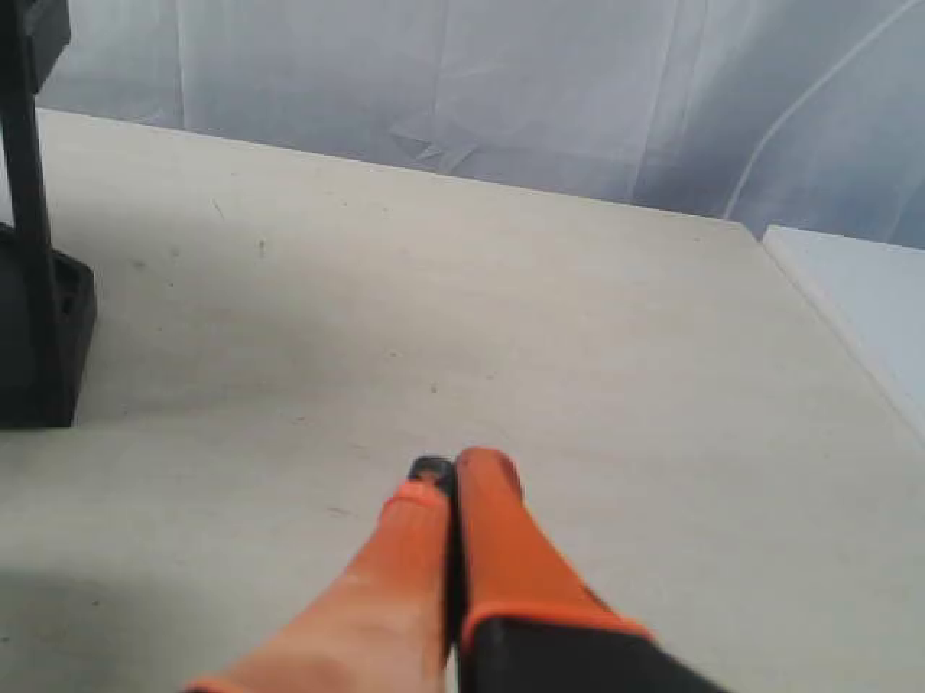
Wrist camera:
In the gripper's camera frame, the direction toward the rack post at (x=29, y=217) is up.
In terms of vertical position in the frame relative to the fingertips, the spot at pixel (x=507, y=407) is further up.
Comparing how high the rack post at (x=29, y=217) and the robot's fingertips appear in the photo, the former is higher.
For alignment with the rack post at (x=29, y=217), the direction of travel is left.
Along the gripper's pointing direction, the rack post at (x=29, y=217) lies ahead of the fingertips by 18 centimetres.
